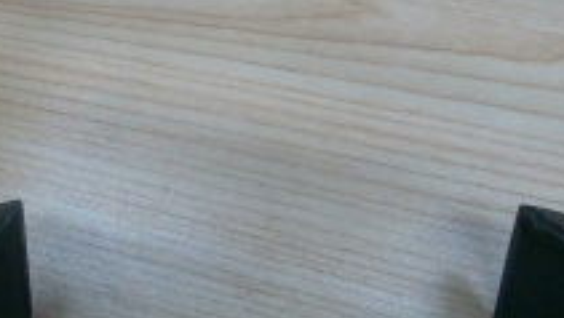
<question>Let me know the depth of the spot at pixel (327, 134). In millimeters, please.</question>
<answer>121</answer>
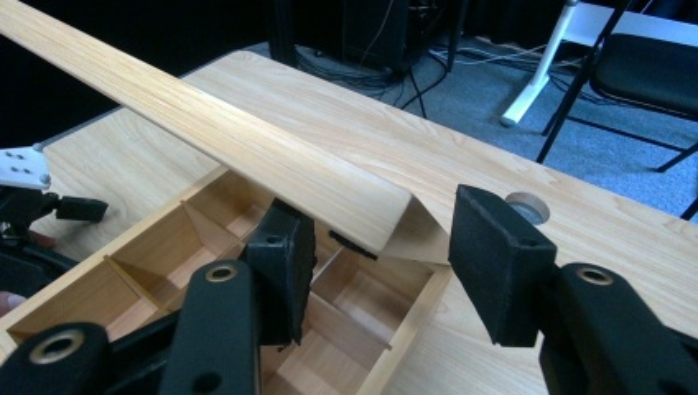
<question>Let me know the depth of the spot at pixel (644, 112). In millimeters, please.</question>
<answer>1541</answer>
